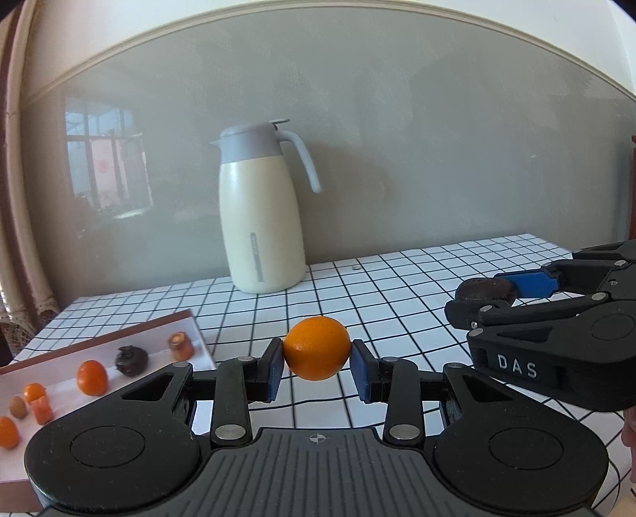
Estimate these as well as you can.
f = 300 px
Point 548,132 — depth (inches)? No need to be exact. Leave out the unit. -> 22
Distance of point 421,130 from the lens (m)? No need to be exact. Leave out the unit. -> 0.54
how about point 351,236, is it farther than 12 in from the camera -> yes
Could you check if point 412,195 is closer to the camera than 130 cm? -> yes
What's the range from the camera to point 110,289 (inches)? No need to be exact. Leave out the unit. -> 23
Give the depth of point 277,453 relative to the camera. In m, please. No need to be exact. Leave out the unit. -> 0.05
